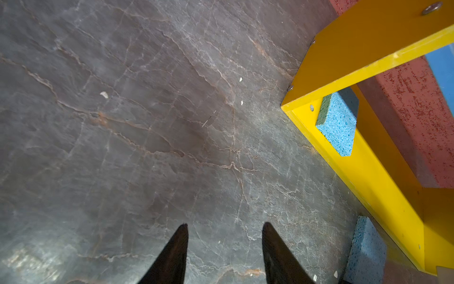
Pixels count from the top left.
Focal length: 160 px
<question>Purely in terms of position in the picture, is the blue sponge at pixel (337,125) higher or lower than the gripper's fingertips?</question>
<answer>higher</answer>
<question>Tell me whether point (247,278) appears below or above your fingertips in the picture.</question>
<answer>below</answer>
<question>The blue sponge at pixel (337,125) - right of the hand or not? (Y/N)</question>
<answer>Y</answer>
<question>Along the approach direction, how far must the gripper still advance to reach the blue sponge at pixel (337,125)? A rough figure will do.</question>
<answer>~0.17 m</answer>
